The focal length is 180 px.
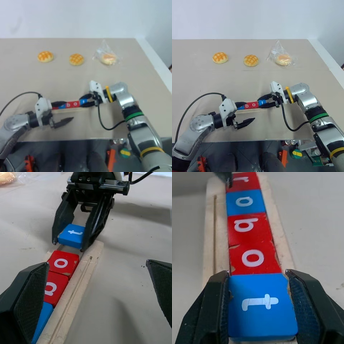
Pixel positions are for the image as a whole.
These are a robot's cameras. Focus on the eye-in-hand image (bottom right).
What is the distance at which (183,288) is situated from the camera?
0.390 ft

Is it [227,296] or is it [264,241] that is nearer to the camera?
[227,296]

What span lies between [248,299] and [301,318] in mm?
26

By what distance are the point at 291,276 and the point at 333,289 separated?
0.144 feet

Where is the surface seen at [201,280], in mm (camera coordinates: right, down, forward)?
(-38, 15, 122)

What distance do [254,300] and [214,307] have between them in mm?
29

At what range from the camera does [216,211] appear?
15.5 centimetres

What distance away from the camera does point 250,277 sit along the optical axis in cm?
9.9

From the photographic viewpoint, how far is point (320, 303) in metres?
0.07

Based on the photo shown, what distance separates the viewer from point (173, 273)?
0.12 metres

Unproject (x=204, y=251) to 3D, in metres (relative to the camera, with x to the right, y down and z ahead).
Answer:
(-0.039, -0.005, 0.132)

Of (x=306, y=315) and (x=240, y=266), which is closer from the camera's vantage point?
(x=306, y=315)

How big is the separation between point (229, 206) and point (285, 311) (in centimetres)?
9.4

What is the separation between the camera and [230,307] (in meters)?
0.09

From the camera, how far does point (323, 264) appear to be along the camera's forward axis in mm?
136

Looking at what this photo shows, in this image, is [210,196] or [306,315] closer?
[306,315]

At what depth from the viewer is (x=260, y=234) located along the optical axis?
0.13 meters
